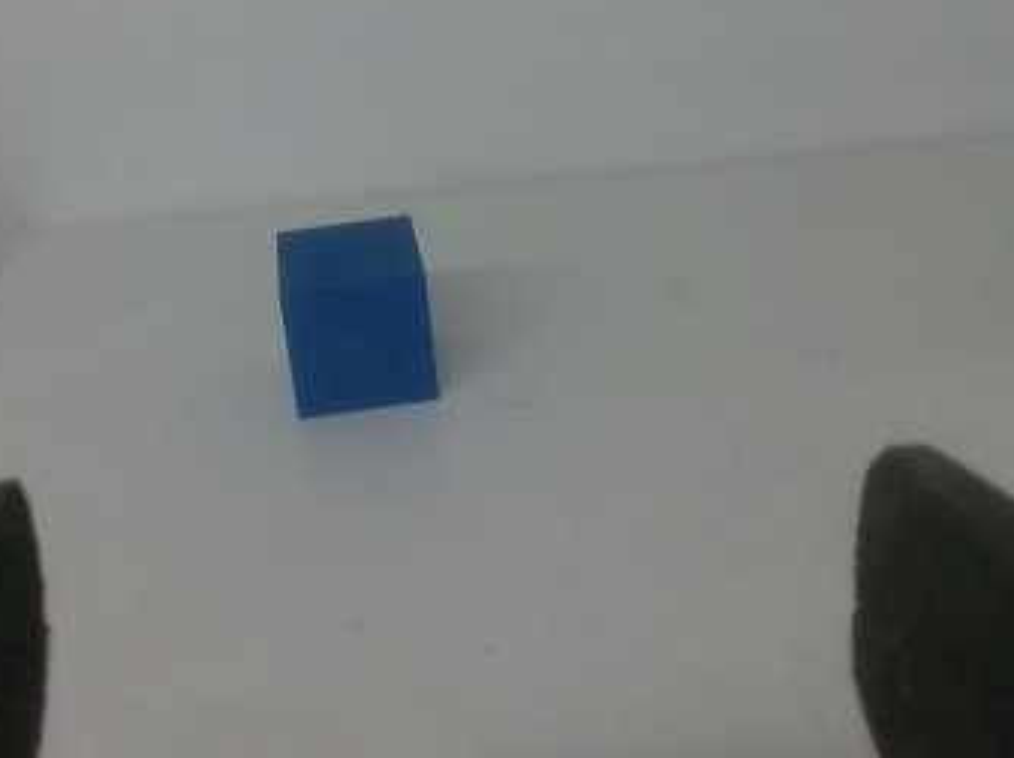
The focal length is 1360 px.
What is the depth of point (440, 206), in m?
0.657
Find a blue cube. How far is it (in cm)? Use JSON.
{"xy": [356, 305], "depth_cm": 46.8}
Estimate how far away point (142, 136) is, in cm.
65.5
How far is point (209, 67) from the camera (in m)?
0.640
